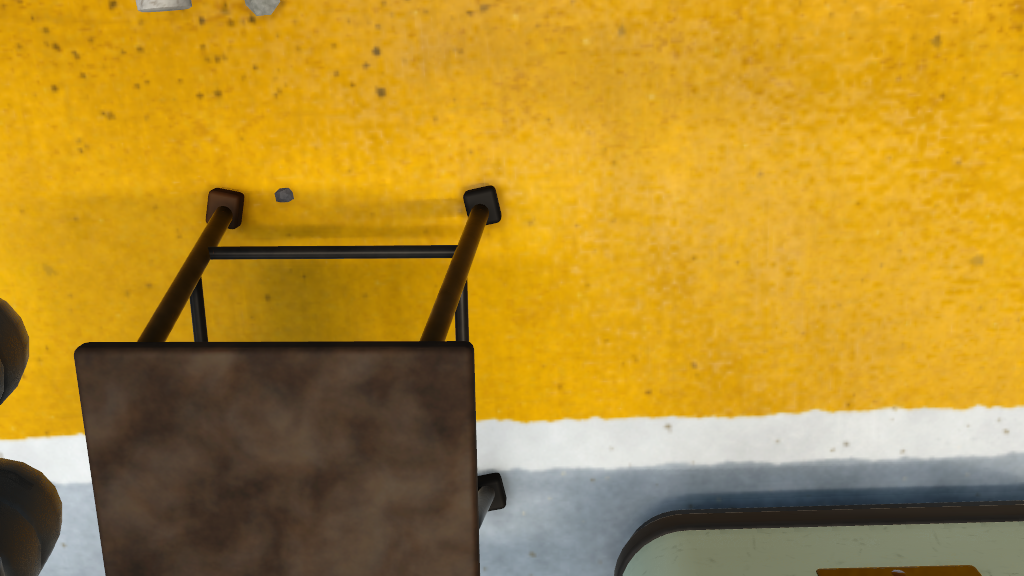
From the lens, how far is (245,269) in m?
0.976

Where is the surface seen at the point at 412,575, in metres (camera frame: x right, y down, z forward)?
(-0.073, 0.211, 0.701)

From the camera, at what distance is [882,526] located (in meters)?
0.924

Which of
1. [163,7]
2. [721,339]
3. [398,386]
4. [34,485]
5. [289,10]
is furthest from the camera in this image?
[721,339]

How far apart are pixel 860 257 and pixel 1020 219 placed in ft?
0.512

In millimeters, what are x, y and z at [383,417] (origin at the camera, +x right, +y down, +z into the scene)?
(-90, 90, 668)

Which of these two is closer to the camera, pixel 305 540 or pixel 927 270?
pixel 305 540

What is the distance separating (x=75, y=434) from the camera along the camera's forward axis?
1032 mm

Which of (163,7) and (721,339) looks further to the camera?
(721,339)

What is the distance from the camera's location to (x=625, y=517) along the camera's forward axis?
1.036m

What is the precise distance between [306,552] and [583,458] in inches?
15.47

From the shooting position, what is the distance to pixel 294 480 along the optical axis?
683mm

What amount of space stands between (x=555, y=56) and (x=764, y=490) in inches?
19.91

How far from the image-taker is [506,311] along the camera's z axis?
0.978m

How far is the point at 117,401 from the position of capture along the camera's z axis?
2.203 ft

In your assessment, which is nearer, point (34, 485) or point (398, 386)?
point (34, 485)

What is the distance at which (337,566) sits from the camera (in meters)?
0.701

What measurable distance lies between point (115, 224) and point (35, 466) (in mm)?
295

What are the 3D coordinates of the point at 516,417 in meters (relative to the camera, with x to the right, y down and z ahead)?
(0.005, 0.137, 1.009)

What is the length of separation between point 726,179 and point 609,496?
0.360 meters

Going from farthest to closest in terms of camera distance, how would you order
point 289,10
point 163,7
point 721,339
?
point 721,339 > point 289,10 > point 163,7

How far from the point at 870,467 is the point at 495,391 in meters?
0.405

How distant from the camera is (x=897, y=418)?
3.265 ft
